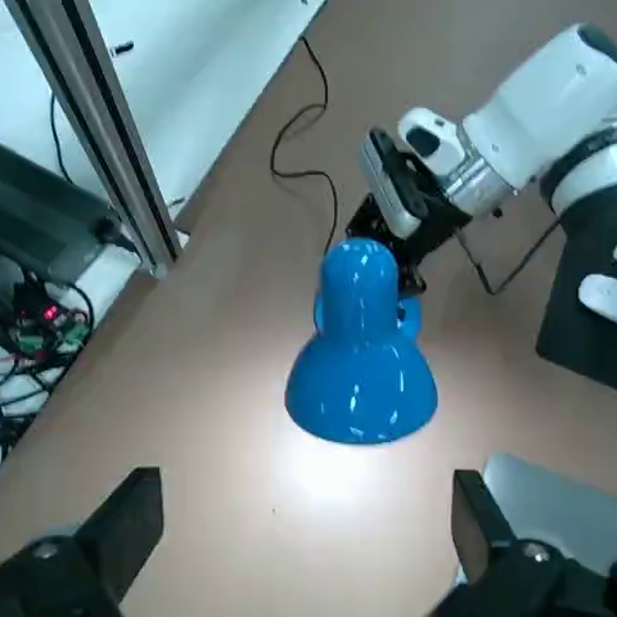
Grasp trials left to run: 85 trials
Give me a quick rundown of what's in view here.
A white robot arm with a black gripper is at a glossy blue lamp that's lighting a brownish tabletop. On the left there's a metal post, a white surface and some wired electronics with a red light. Dark gripper fingers show at the bottom edge of the frame.

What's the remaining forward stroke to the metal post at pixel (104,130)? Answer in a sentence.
Moving straight along its axis, the tool tip reaches the level of the metal post at pixel (104,130) after 12 inches.

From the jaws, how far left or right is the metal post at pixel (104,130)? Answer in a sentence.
In the left-right direction, the metal post at pixel (104,130) is displaced from the claw by 8 inches to the left.

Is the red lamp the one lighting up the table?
The lamp lighting the table is blue, not red.

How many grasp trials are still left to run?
There are 85 trials left to run.

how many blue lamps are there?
Just one.

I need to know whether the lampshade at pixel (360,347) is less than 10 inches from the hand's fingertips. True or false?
true

